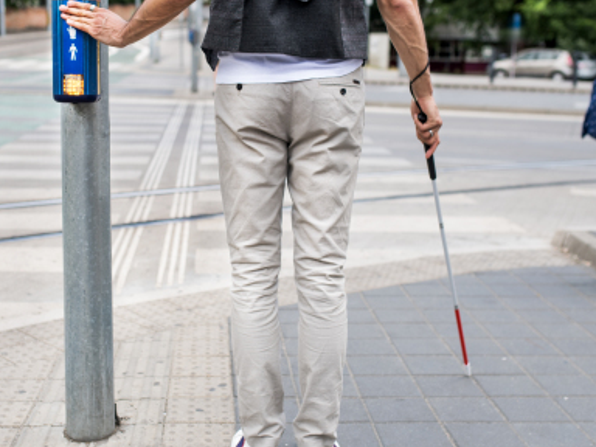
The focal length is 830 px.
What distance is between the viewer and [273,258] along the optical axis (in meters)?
2.55

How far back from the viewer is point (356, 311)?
422cm

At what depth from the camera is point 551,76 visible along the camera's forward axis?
118 feet

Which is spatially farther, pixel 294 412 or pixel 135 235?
pixel 135 235

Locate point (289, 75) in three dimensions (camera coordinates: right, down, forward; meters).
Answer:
(-0.02, -0.43, 2.41)

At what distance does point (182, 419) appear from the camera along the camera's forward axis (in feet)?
9.70

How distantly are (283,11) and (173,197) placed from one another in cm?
500

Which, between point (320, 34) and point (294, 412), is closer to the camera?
point (320, 34)

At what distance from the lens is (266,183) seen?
2483 millimetres

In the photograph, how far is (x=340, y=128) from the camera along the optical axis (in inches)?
96.6

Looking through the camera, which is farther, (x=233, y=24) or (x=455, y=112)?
(x=455, y=112)

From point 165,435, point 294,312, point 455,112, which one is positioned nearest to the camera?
point 165,435

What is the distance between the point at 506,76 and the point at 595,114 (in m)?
32.7

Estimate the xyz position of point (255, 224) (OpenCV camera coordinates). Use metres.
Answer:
(-0.13, 0.00, 2.49)

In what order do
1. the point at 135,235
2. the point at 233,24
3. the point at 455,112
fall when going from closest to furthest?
the point at 233,24, the point at 135,235, the point at 455,112

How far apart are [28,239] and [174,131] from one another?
644cm

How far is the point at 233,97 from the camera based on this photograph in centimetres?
242

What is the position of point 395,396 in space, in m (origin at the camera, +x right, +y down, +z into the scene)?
(0.37, 0.66, 3.24)

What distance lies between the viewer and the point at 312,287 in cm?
252

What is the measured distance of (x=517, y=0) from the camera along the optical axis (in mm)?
41531

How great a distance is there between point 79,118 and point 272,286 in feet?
2.57

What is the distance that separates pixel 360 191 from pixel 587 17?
3633 centimetres

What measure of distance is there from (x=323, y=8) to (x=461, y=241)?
401 centimetres
